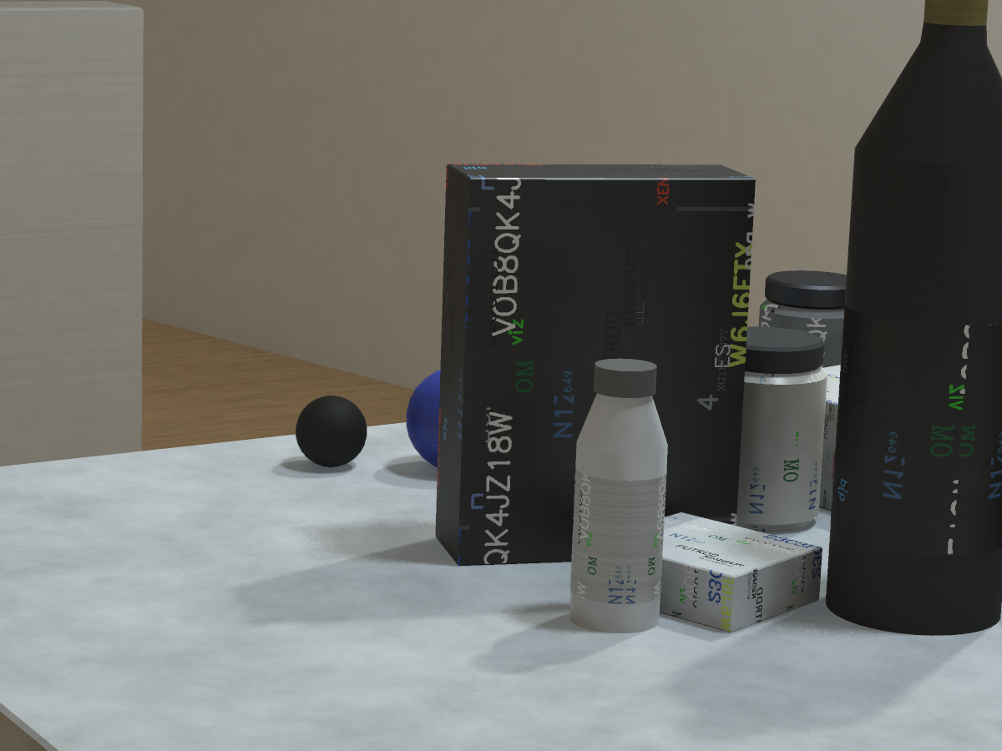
Operator: How much deeper does the ball at (331, 430) sit in the image than the box at (733, 573), in metres?
Robot: 0.27 metres.
Operator: Compute the depth difference, the spot at pixel (48, 288) minus the bottle at (619, 503). Use metres.
Robot: 2.42 metres.
Operator: Please determine how far apart the ball at (331, 430) and the bottle at (619, 503) are. Use metres.
Robot: 0.33 metres.
Operator: Depth check: which is nearer the camera, the spot at pixel (972, 451) or the spot at pixel (165, 146)?
Robot: The spot at pixel (972, 451).
Operator: Distance of the jar at (781, 430) from the lens, in metres?
Robot: 1.38 metres.
Operator: How far away from the viewer does the spot at pixel (463, 589) sit, in metres?
Robot: 1.27 metres.
